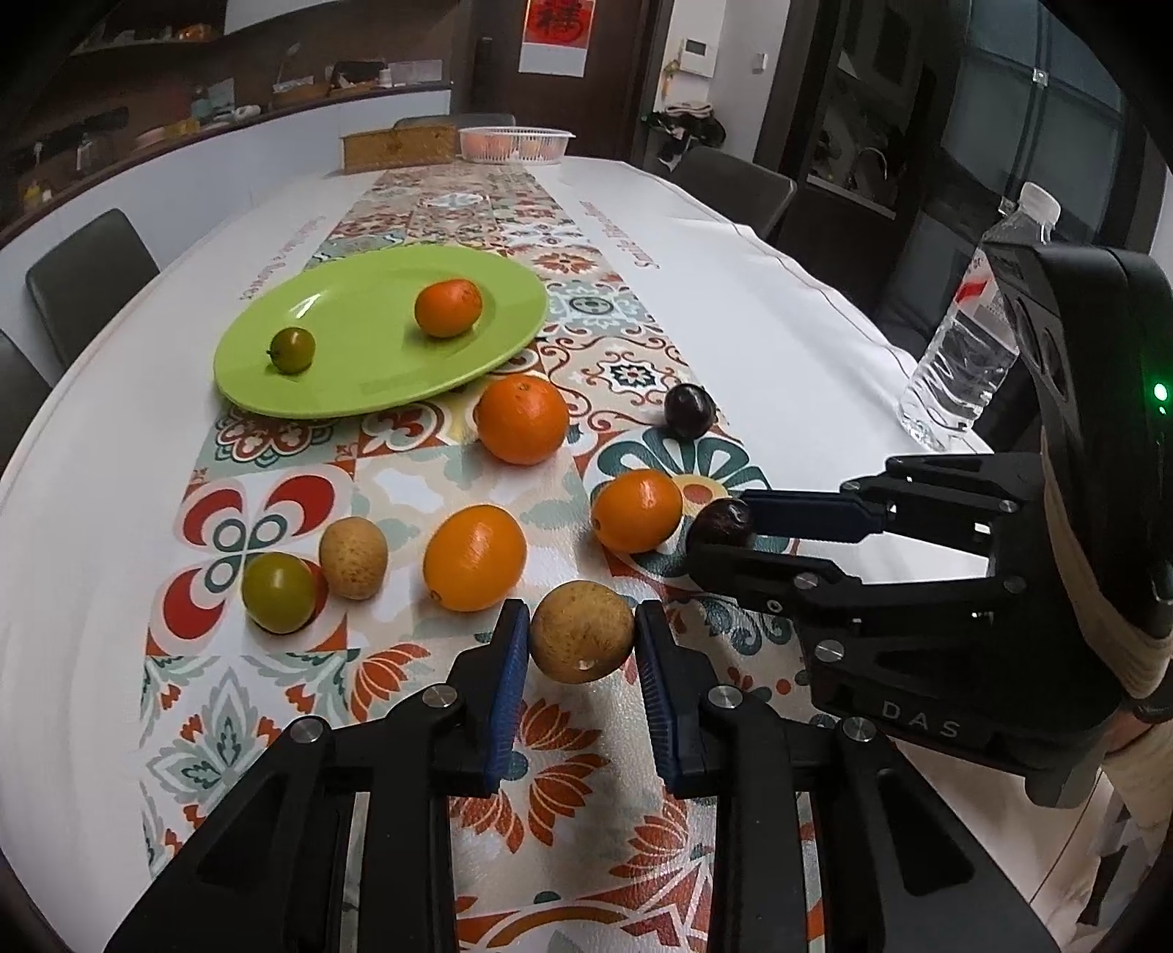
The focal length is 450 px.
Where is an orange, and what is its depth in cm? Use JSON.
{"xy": [474, 557], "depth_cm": 13.7}
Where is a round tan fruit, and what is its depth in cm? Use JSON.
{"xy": [580, 630], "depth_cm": 10.8}
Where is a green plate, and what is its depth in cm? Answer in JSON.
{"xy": [372, 358], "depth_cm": 23.2}
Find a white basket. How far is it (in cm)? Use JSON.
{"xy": [482, 144], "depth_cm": 72.9}
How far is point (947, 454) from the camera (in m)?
0.13
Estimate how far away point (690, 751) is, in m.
0.07
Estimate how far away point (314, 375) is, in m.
0.22
